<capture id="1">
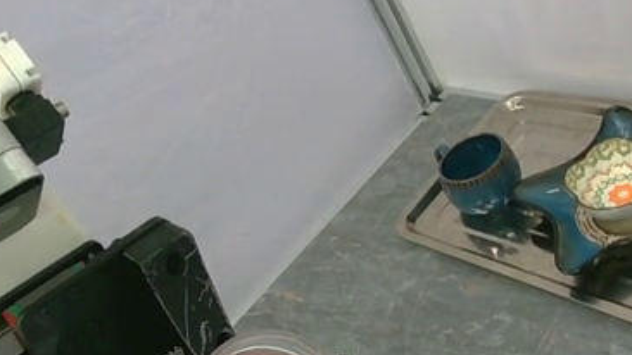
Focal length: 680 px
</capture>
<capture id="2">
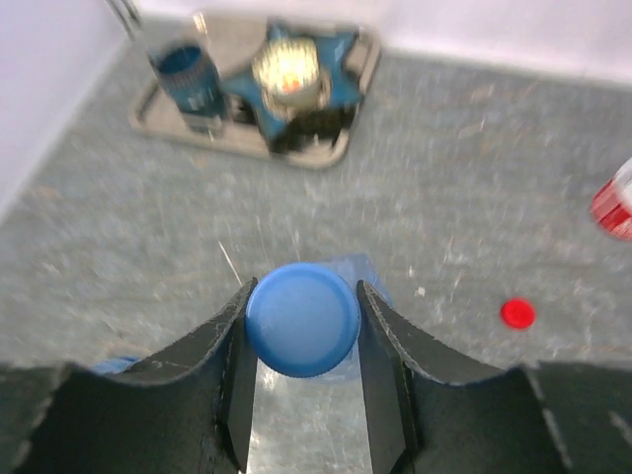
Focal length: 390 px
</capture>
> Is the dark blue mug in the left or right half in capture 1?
right
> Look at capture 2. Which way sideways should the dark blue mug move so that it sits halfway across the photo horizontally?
right
